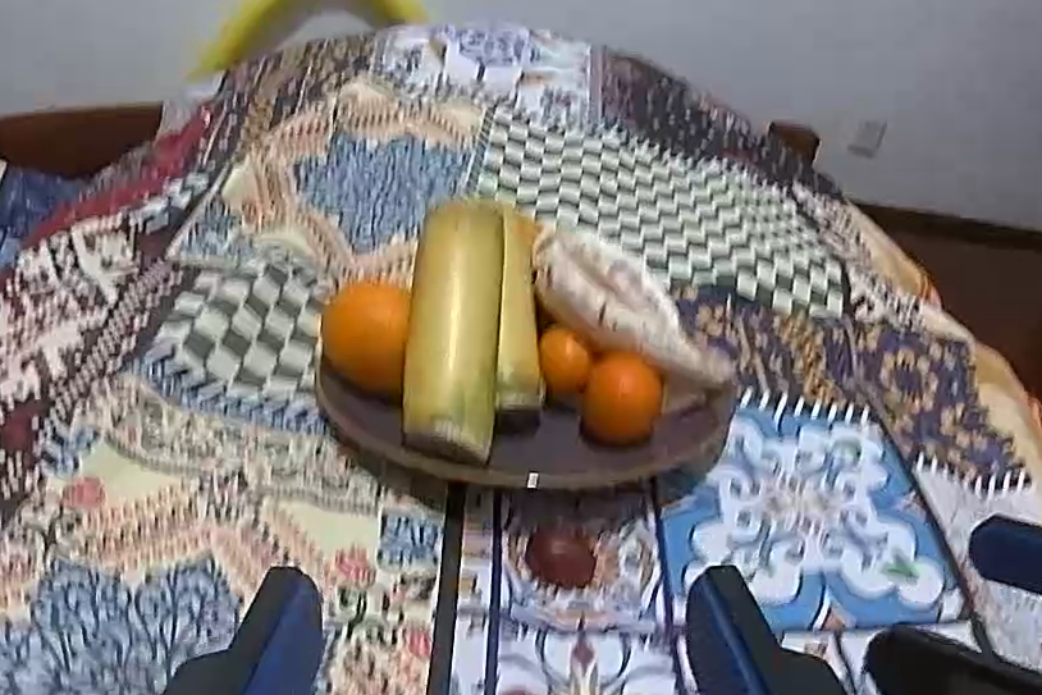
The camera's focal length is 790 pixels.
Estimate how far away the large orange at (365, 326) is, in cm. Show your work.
Actual size: about 4.9 cm
Opposite edges: (358, 389), (371, 278)
Size in the image = sqrt((371 - 358)^2 + (389 - 278)^2) = 112 px
Depth = focal length * actual size / size in the image = 790 * 4.9 / 112 = 34.6 cm
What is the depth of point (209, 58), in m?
1.346
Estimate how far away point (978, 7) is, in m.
1.470
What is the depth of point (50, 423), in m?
0.300
